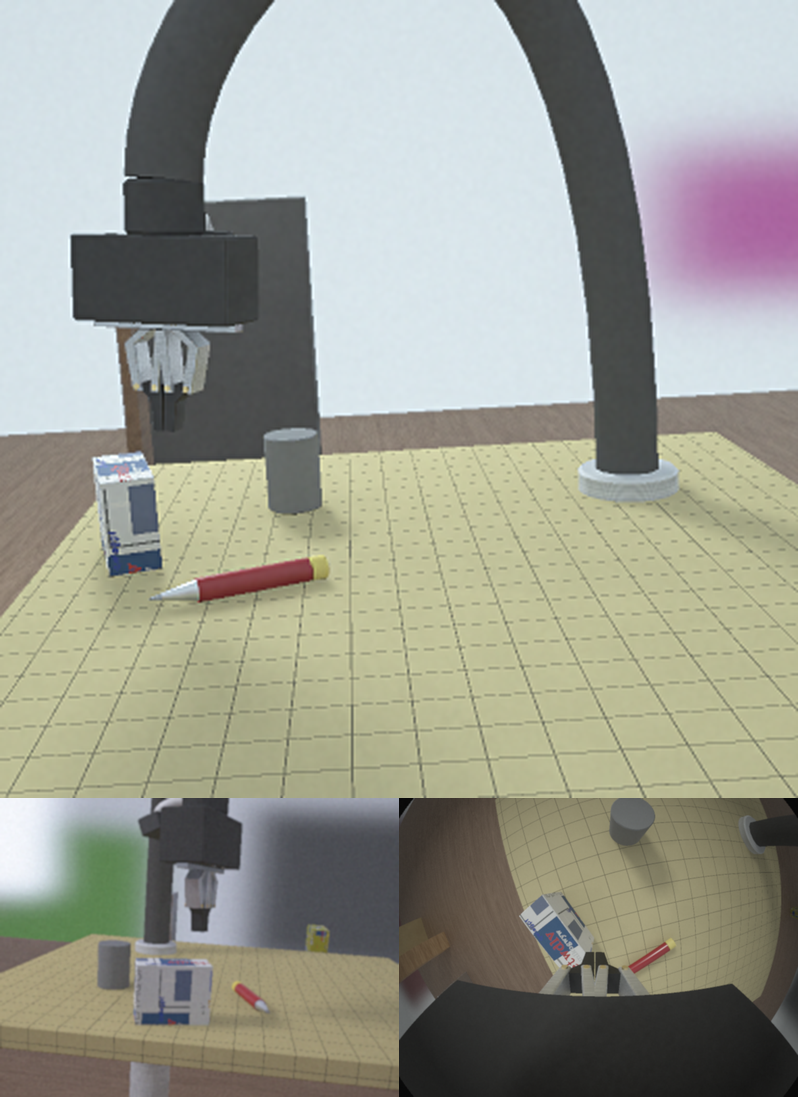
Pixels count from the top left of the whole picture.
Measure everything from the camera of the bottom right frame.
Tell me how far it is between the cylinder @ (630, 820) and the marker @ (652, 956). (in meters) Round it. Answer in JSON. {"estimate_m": 0.20}
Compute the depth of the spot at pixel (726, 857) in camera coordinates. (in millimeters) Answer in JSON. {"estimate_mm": 164}
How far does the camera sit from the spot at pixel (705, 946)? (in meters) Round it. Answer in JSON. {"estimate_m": 0.24}
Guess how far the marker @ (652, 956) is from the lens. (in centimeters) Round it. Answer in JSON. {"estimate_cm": 23}
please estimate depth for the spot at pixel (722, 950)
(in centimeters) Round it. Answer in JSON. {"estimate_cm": 24}
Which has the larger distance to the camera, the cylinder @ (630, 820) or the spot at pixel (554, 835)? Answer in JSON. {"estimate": "spot at pixel (554, 835)"}
